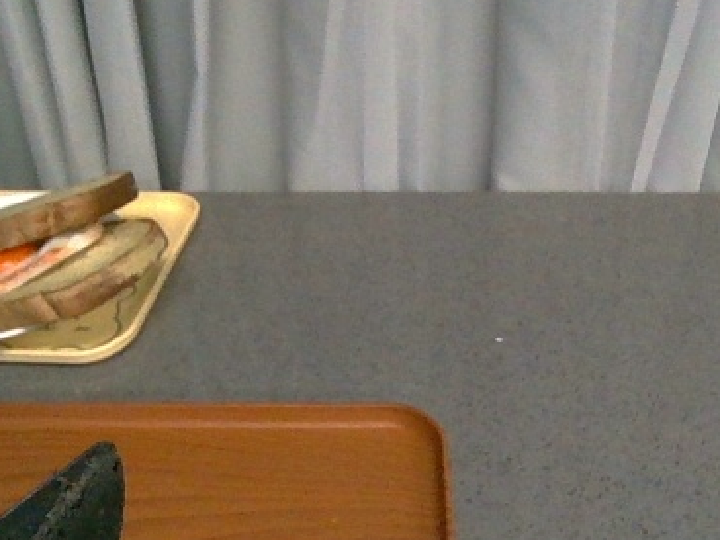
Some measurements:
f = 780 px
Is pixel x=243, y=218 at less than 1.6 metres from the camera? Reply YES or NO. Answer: YES
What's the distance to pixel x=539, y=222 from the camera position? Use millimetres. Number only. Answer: 655
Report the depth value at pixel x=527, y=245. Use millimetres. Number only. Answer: 620
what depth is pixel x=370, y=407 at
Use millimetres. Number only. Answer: 450
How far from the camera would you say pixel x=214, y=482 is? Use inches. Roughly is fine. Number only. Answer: 16
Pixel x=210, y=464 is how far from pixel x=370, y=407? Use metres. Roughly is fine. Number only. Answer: 0.10
